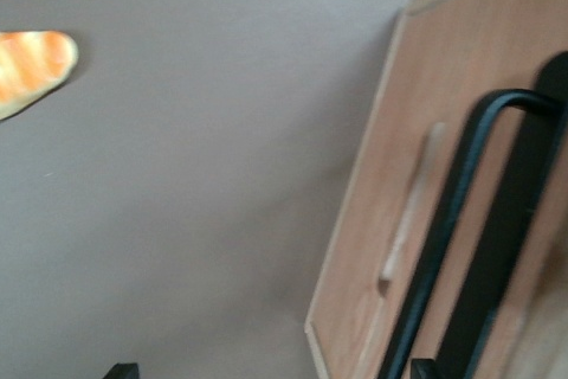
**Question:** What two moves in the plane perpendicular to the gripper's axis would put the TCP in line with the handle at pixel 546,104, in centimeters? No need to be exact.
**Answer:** right 11 cm, then up 9 cm

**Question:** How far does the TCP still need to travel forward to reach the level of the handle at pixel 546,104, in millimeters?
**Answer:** ~36 mm

